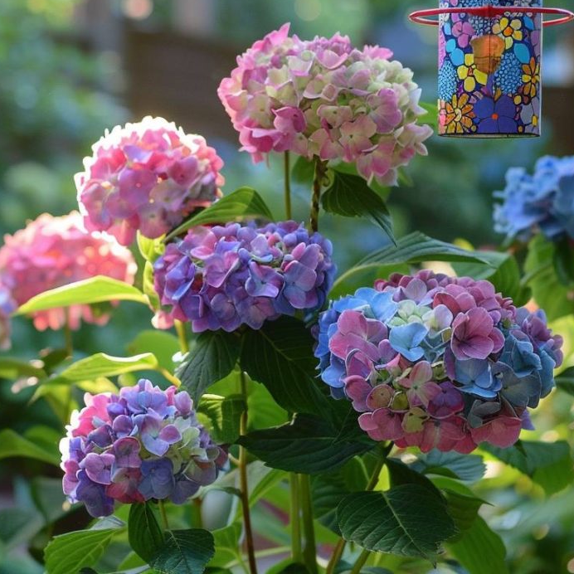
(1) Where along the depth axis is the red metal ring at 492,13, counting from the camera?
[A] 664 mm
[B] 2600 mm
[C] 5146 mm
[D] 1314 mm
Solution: D
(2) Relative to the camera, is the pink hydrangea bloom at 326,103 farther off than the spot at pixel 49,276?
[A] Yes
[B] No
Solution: B
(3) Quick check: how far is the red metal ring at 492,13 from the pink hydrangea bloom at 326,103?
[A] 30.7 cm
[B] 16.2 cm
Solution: B
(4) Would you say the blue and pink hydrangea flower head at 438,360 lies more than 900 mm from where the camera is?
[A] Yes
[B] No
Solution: A
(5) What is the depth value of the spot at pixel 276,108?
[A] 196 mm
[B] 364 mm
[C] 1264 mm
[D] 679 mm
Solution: C
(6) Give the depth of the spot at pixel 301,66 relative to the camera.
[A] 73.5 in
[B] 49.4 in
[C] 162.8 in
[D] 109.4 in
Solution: B
